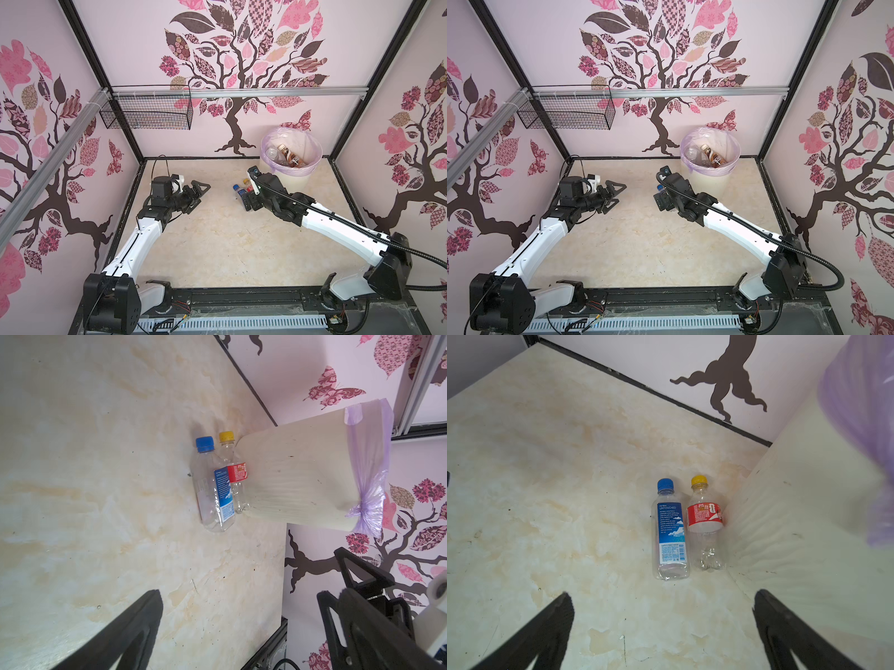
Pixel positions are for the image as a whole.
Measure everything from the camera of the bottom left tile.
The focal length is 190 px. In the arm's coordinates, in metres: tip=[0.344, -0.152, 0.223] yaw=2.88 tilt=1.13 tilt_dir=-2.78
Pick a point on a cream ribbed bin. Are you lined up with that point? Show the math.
Cream ribbed bin: at (296, 474)
Where the gripper would land if it went straight down: (73, 556)
Error right in the picture ≈ 0.270 m
Error up in the picture ≈ 0.110 m
Picture right, in the arm's axes = (cos(yaw), sin(yaw)) = (cos(2.88), sin(2.88)) = (-0.966, 0.259)
Picture up, in the arm's axes = (-sin(yaw), cos(yaw)) = (-0.259, -0.966)
Move = error right * picture right + error up * picture up = 0.270 * (-0.966, 0.259) + 0.110 * (-0.259, -0.966) = (-0.289, -0.036) m
Target = tip + move = (0.344, -0.152) + (-0.289, -0.036) = (0.055, -0.188) m
Length of the move = sqrt((-0.289)^2 + (-0.036)^2) = 0.291 m
Lined up (within 0.02 m)? 0.291 >= 0.02, so no
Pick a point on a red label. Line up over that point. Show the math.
Red label: at (237, 474)
Where the gripper would land if it went straight down: (73, 556)
Error right in the picture ≈ 0.224 m
Error up in the picture ≈ 0.113 m
Picture right, in the arm's axes = (cos(yaw), sin(yaw)) = (cos(2.88), sin(2.88)) = (-0.966, 0.259)
Picture up, in the arm's axes = (-sin(yaw), cos(yaw)) = (-0.259, -0.966)
Move = error right * picture right + error up * picture up = 0.224 * (-0.966, 0.259) + 0.113 * (-0.259, -0.966) = (-0.246, -0.051) m
Target = tip + move = (0.344, -0.152) + (-0.246, -0.051) = (0.098, -0.203) m
Length of the move = sqrt((-0.246)^2 + (-0.051)^2) = 0.251 m
Lined up already (within 0.02 m)? 0.251 >= 0.02, so no
